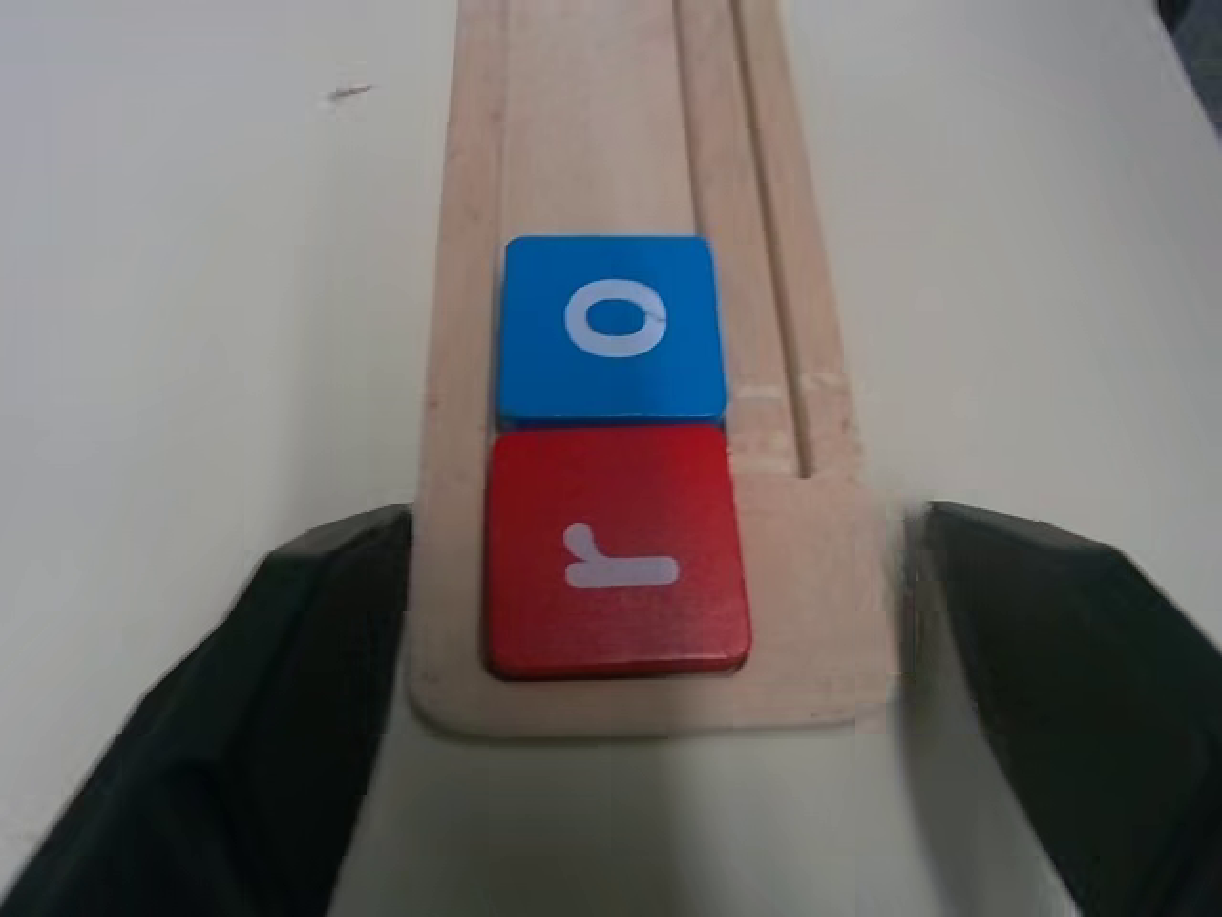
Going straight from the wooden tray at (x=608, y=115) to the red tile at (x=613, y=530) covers 8.0 cm.
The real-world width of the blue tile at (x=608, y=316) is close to 3.0 cm.
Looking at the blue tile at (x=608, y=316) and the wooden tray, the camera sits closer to the blue tile.
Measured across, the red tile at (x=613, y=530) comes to 3.1 cm.
